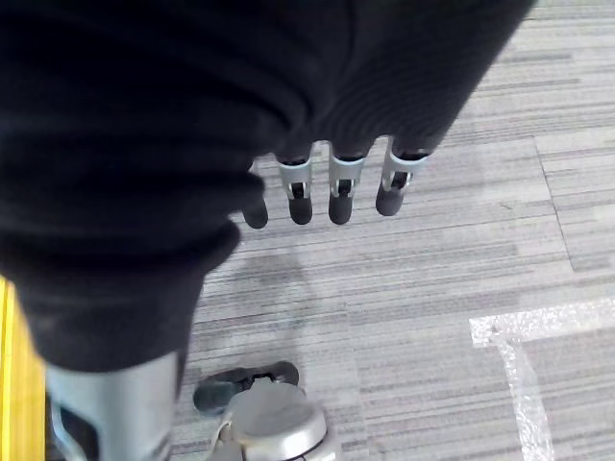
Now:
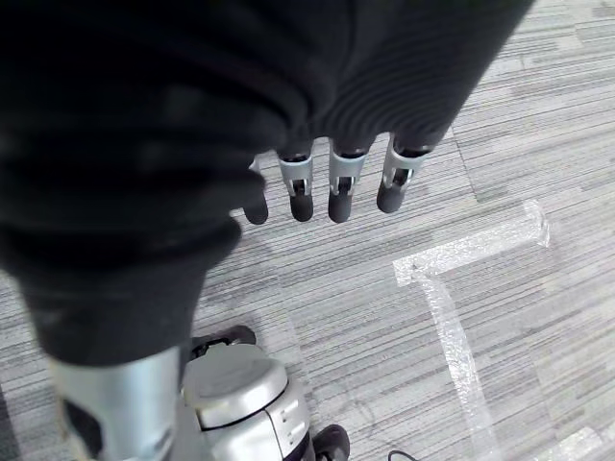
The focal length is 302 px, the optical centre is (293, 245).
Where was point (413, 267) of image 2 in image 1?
[493, 329]
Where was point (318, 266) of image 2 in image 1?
[389, 310]
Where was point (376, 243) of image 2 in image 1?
[453, 297]
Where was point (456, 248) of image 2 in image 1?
[545, 317]
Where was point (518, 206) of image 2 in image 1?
out of view
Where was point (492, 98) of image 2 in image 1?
[597, 164]
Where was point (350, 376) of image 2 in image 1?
[409, 432]
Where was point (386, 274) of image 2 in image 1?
[461, 331]
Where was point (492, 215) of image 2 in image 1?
[590, 287]
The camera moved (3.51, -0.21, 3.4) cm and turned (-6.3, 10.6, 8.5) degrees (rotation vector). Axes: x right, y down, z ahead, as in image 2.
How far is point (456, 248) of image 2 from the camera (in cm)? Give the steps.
Match in image 1: (545, 317)
Lens distortion: small
Corrected for the turn = (545, 317) rotated by (6.3, -10.6, -8.5) degrees = (464, 247)
Parallax in x = 464 - 456 = 8 px, too small to triangulate
Depth ≈ 62.5 cm
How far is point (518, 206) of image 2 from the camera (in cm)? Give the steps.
Match in image 1: out of view, so can't triangulate
Depth ≈ 65.9 cm
